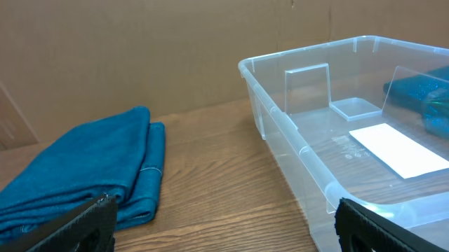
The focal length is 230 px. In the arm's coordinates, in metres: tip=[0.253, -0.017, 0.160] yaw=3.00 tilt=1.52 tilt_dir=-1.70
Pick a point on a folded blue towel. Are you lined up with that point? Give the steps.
Folded blue towel: at (83, 168)
Spot straight below the gripper: below the image
Offset right in the image ≈ -0.247 m
Offset up in the image ≈ 0.213 m
Image right, in the arm's axes = (cos(yaw), sin(yaw)) = (cos(3.00), sin(3.00)) = (-0.990, 0.141)
Image up, in the arm's axes = (-sin(yaw), cos(yaw)) = (-0.141, -0.990)
Move = offset right * image right + offset up * image up = -0.247 * (-0.990, 0.141) + 0.213 * (-0.141, -0.990) = (0.214, -0.246) m
New position = tip + move = (0.253, -0.017) + (0.214, -0.246) = (0.467, -0.263) m
Distance to move = sqrt(0.214^2 + (-0.246)^2) = 0.326 m
Lined up (within 0.02 m)? 0.326 >= 0.02, so no
